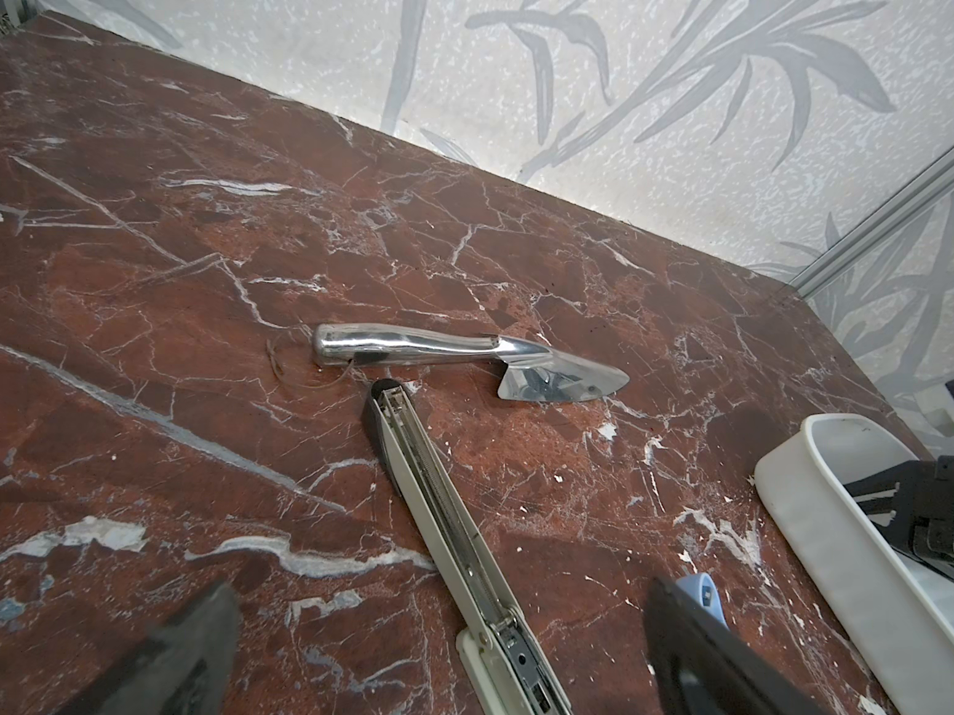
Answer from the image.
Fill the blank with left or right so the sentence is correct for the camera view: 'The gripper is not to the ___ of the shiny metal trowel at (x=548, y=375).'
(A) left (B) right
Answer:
B
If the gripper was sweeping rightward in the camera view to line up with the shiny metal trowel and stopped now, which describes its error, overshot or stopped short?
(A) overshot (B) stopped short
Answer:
B
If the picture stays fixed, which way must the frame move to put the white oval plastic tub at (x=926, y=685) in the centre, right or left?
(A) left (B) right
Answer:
B
